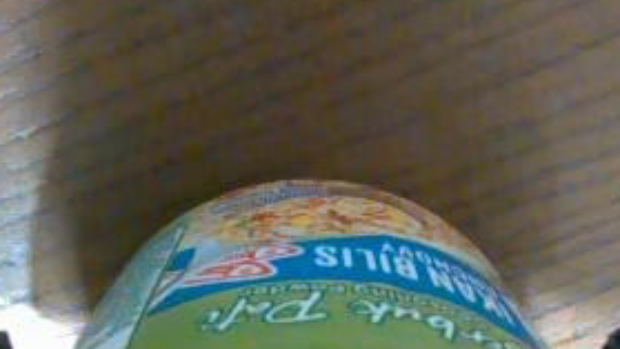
Query: Give the pixel coordinates of a yellow-green label.
Result: column 310, row 318
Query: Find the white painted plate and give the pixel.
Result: no white painted plate in this image
